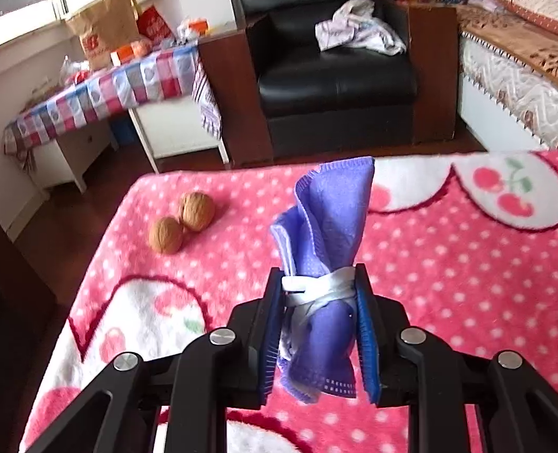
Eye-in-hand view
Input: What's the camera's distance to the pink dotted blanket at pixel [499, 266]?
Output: 195mm
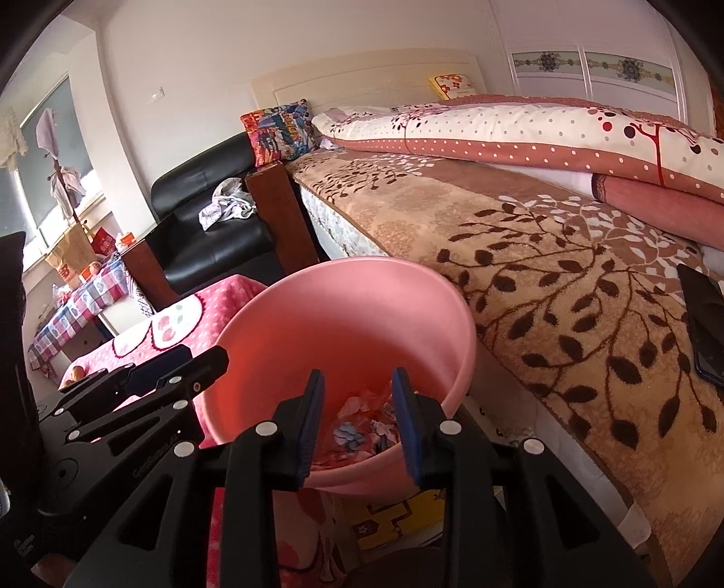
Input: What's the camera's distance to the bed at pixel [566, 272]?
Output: 205mm
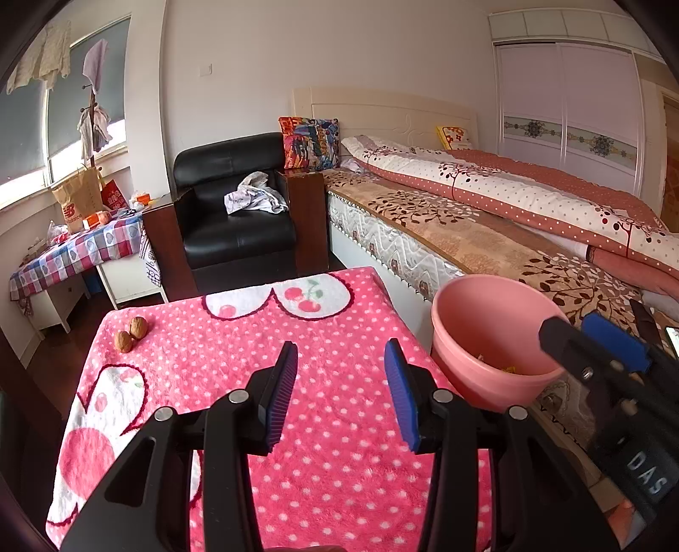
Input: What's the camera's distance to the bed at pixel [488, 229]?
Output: 600mm
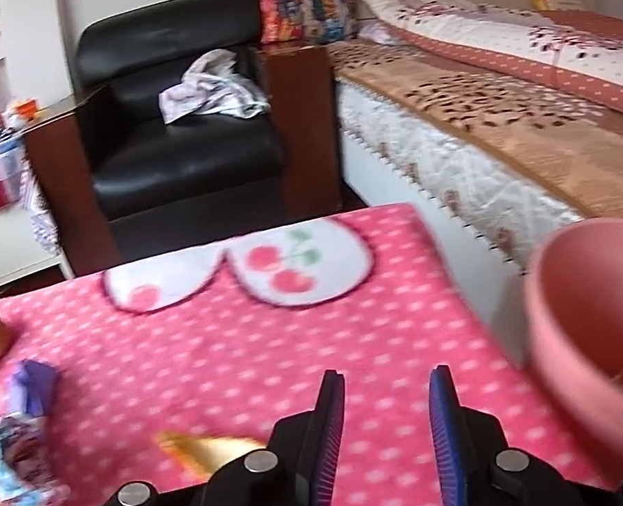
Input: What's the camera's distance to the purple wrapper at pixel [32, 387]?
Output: 244mm
